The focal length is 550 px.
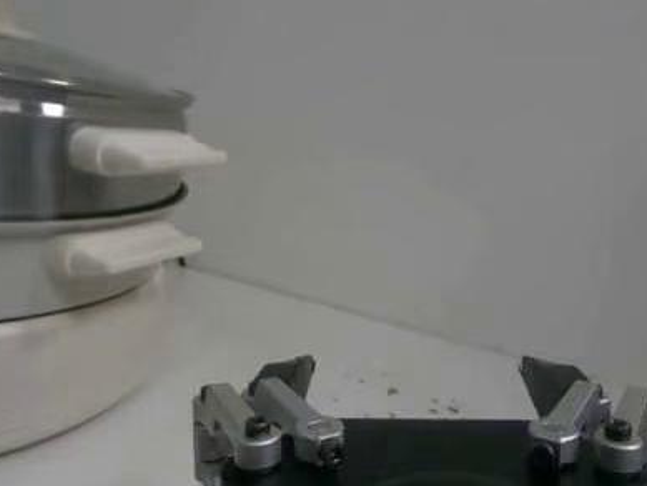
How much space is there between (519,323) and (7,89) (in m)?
0.484

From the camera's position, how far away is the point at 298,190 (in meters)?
0.639

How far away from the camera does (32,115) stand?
295 mm

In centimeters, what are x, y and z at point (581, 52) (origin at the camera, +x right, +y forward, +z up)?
(24.5, 49.5, 18.1)

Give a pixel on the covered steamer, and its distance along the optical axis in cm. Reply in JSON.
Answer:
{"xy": [7, 138], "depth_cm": 29.1}

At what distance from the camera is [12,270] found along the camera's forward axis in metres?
0.315

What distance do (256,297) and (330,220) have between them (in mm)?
122

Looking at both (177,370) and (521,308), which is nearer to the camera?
(177,370)

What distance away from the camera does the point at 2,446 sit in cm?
34.4

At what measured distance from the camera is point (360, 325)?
61.0 cm

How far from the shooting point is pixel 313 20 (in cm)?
61.1

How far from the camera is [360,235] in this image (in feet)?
2.031

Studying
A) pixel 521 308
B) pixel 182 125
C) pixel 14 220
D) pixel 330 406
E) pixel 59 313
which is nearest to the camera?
pixel 14 220

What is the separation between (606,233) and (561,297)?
79mm

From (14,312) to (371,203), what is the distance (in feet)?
1.211

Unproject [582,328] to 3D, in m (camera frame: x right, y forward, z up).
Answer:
(0.269, 0.542, -0.089)

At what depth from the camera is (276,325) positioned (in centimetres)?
58.4

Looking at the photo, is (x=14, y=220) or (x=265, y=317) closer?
(x=14, y=220)
